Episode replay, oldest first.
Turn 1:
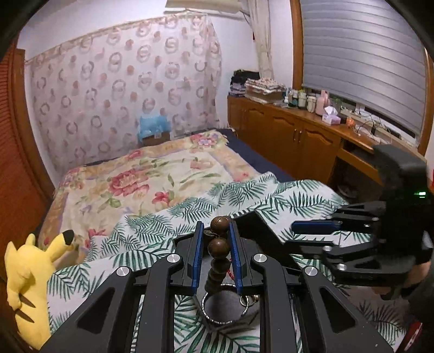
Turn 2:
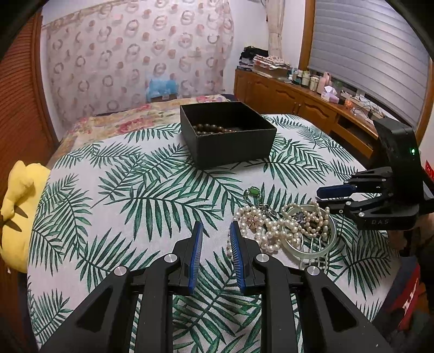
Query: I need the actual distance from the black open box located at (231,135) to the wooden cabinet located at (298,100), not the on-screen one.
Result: approx. 1.41 m
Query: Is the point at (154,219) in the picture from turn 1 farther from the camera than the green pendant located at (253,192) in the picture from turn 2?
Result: yes
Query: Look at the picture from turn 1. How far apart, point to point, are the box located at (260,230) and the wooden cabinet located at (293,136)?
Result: approx. 1.33 m
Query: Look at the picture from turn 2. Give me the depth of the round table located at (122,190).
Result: approx. 0.20 m
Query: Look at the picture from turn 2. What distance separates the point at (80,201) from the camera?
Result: approx. 0.18 m
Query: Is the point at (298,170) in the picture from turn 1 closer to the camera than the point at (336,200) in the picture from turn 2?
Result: no
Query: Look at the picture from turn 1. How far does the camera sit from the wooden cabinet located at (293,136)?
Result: approx. 1.31 m
